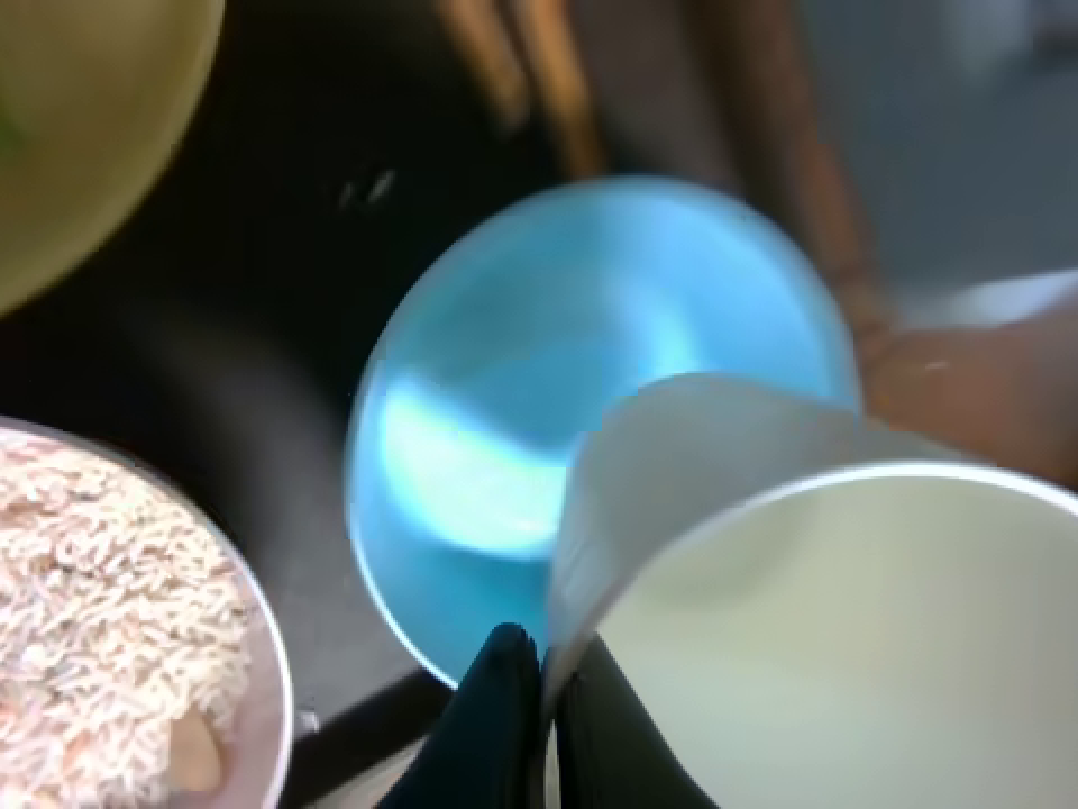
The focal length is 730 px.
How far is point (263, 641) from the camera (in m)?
0.160
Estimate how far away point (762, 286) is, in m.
0.176
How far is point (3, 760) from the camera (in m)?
0.160
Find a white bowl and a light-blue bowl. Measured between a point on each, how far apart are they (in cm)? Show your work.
White bowl: at (890, 632), depth ≈ 13.2 cm
Light-blue bowl: at (573, 383), depth ≈ 20.1 cm
Gap in the image plane ≈ 7.2 cm
Depth gap = 20.1 - 13.2 = 6.9 cm
Straight-line distance = √(gap in the image plane² + depth gap²) = √(7.2² + 6.9²) = 10.0 cm
